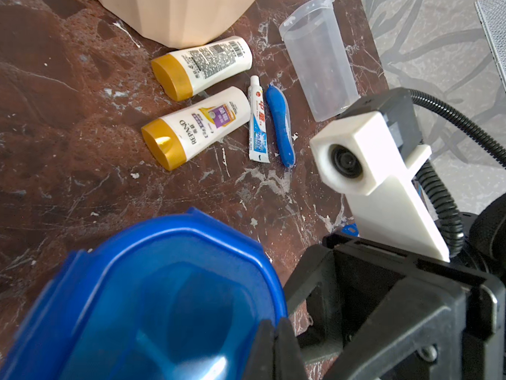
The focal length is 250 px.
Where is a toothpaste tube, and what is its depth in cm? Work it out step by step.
Pixel: (257, 125)
Edges: (251, 76), (259, 161)
Apparent size = √((259 − 251)² + (161 − 76)²) = 85 px
Actual size ≈ 10.5 cm
Depth = focal length × actual size ÷ apparent size = 250 × 10.5 ÷ 85 = 30.9 cm
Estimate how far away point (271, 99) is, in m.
0.33
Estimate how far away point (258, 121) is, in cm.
30.7
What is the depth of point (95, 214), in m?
0.19
